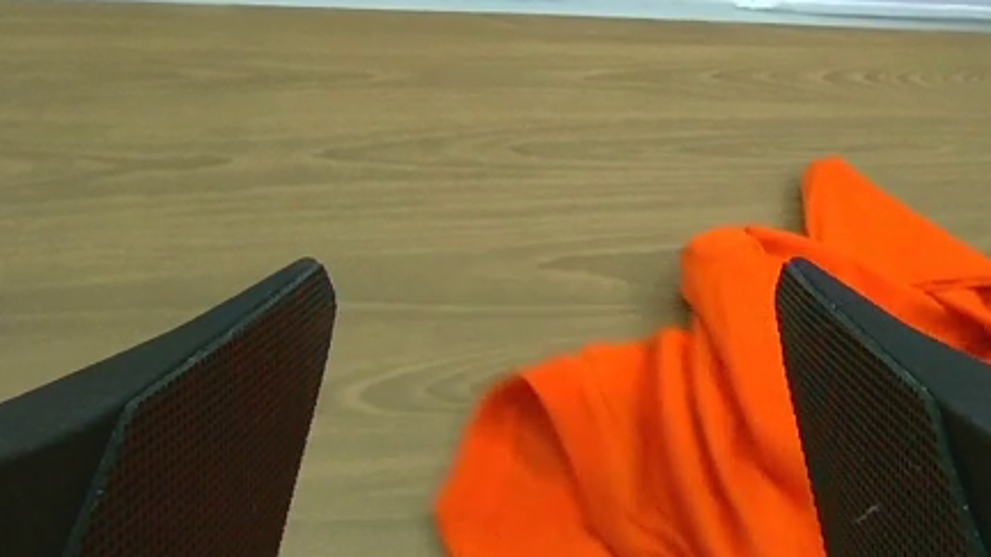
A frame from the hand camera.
### Horizontal alignment with the fabric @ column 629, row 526 requires moving which way, left or right?
right

### What forward distance along the tool axis separates the fingertips from the fabric? Report lengths in millimetres.
50

